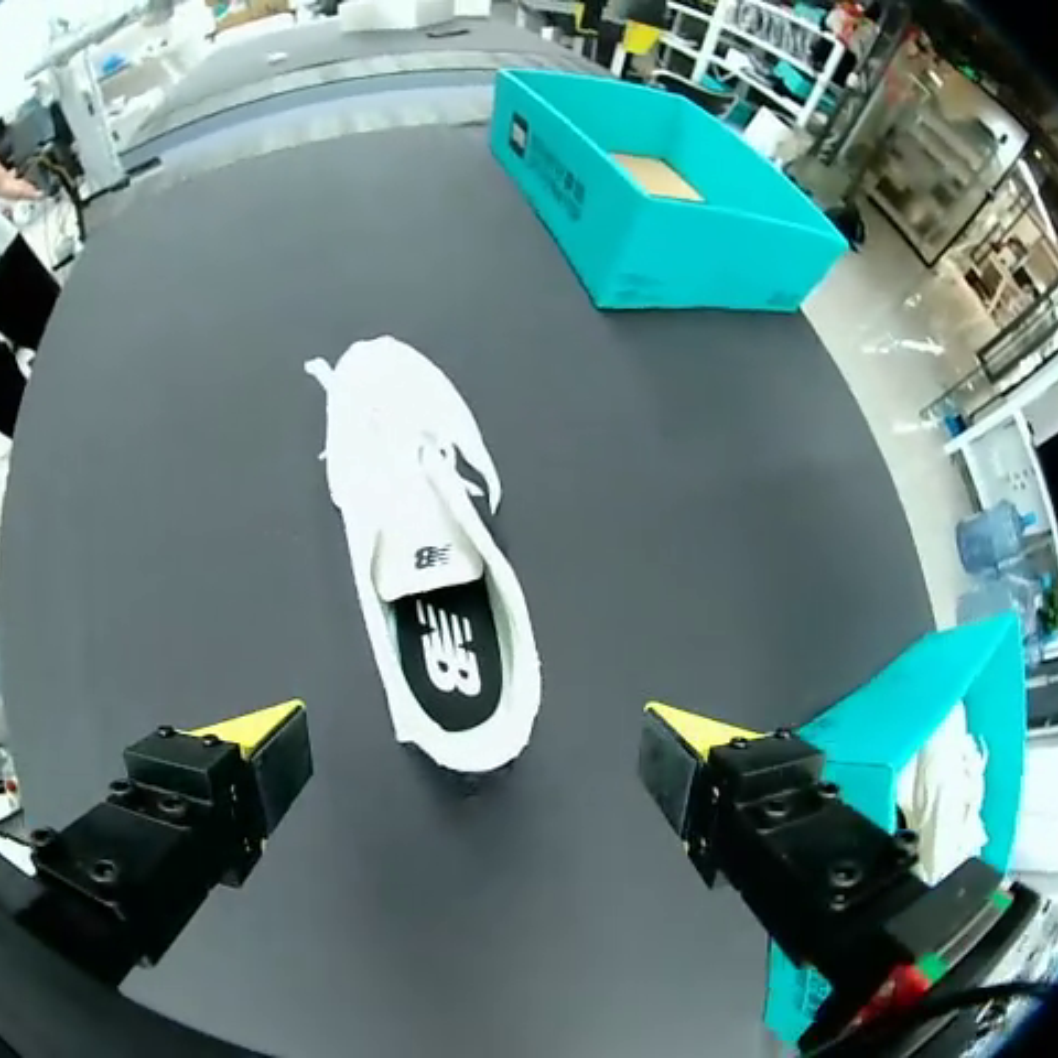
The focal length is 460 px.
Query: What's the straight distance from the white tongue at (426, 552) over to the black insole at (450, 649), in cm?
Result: approx. 6.5 centimetres
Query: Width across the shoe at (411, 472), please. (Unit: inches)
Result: approx. 2.9 inches
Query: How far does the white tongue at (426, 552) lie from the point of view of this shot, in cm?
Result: approx. 23.3 centimetres
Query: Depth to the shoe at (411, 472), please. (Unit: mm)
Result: approx. 247 millimetres
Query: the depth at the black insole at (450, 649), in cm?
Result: approx. 26.3 centimetres
